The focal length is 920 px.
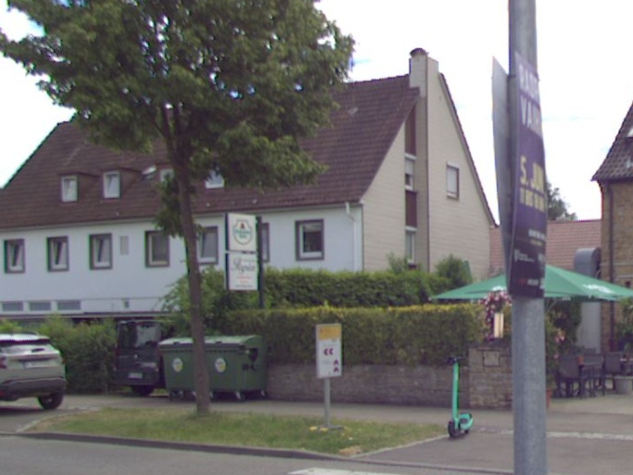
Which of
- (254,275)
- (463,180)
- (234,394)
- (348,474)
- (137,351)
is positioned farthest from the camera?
(463,180)

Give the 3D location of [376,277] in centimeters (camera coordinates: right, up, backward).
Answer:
(181, -117, -2793)

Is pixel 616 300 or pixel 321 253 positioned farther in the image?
pixel 321 253

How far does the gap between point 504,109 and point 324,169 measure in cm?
1443

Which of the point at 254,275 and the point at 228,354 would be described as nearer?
the point at 228,354

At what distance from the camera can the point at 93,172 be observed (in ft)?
145

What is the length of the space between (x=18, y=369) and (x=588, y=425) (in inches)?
467

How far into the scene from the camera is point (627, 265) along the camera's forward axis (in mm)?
29758

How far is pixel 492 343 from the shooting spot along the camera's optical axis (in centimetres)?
1747

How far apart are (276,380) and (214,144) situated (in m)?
7.13

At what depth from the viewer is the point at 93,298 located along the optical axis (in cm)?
4093

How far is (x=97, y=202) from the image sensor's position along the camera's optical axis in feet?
138

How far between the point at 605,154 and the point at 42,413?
20.3 meters

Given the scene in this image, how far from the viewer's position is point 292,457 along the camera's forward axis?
12122mm

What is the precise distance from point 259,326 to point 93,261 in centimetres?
2101

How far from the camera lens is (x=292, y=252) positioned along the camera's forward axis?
115 ft

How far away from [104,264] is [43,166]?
8.24 meters

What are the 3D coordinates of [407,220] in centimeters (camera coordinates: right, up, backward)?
(354, 66, -3623)

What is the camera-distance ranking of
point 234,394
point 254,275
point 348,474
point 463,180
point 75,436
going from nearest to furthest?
point 348,474 < point 75,436 < point 234,394 < point 254,275 < point 463,180

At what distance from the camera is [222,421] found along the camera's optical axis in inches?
623

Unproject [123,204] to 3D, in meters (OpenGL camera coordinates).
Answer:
(-7.75, 1.23, -40.63)

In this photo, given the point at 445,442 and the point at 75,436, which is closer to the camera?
the point at 445,442

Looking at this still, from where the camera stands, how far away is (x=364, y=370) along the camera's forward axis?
19.7m
